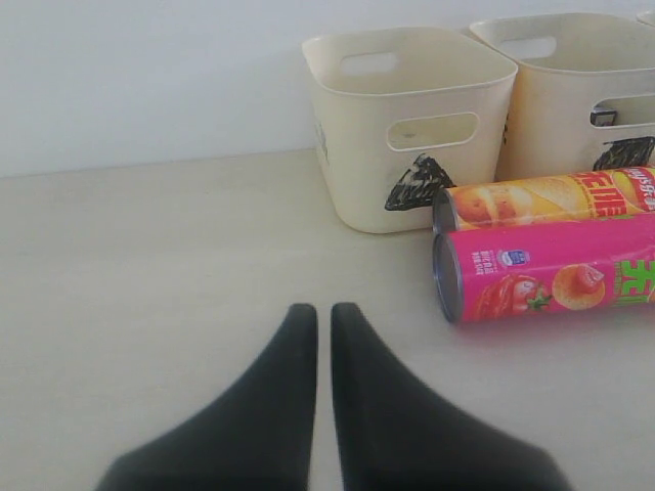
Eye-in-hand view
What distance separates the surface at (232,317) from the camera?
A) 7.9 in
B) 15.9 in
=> B) 15.9 in
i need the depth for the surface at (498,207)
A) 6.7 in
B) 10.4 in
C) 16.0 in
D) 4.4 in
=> C) 16.0 in
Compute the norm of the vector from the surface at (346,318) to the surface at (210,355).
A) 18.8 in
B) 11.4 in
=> B) 11.4 in
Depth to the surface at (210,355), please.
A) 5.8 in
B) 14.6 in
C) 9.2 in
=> B) 14.6 in
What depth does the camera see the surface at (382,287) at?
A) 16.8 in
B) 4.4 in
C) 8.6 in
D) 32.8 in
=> A) 16.8 in
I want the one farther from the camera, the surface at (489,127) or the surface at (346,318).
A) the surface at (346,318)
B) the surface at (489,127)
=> B) the surface at (489,127)
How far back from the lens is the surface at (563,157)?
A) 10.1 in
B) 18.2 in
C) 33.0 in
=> B) 18.2 in
